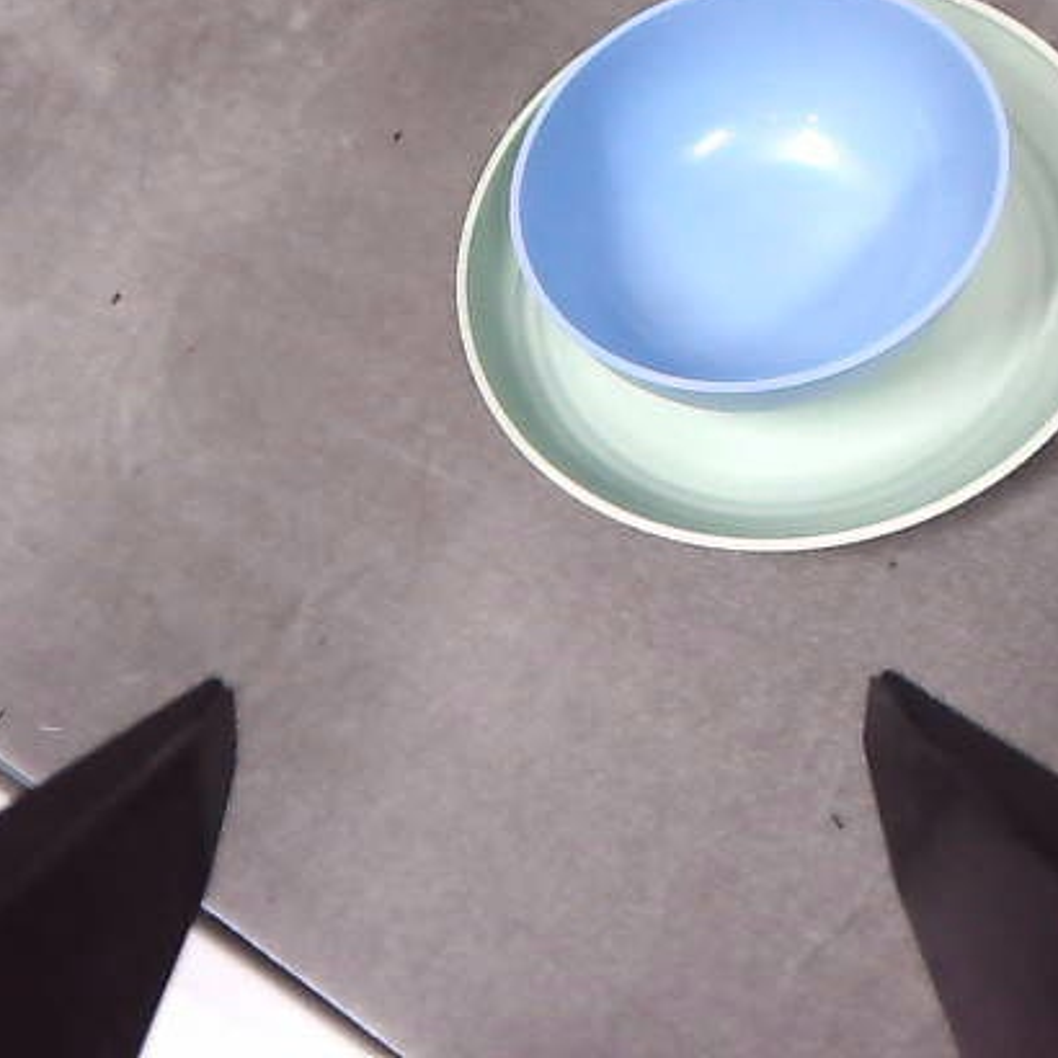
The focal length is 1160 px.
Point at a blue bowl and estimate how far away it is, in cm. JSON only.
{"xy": [762, 179], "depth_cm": 38.9}
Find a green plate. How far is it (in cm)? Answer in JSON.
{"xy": [904, 437], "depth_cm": 34.3}
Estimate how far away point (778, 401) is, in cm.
32.3
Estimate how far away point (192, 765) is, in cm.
10.8
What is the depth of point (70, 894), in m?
0.09
